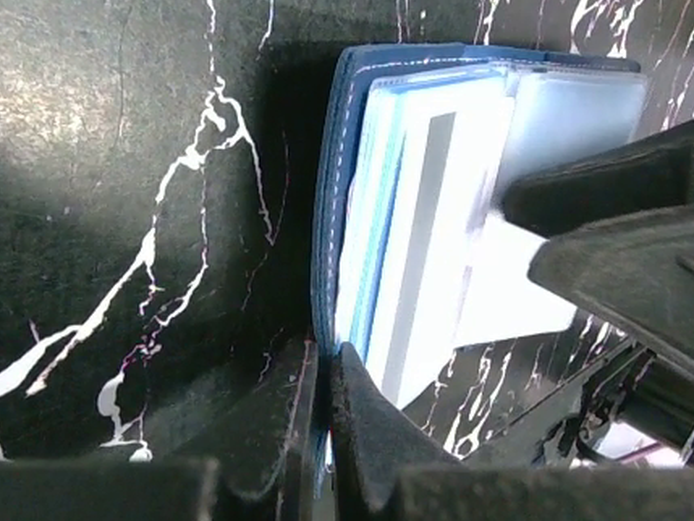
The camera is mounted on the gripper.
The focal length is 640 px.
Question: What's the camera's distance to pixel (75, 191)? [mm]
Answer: Maybe 103 millimeters.

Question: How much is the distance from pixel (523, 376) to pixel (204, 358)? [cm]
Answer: 22.5 centimeters

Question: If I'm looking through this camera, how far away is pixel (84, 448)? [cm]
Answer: 12.7 centimeters, roughly.

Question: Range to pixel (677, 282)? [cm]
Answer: Depth: 16.0 centimeters.

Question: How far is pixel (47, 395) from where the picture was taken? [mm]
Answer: Looks like 115 millimeters.

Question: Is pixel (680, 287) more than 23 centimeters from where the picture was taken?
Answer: no

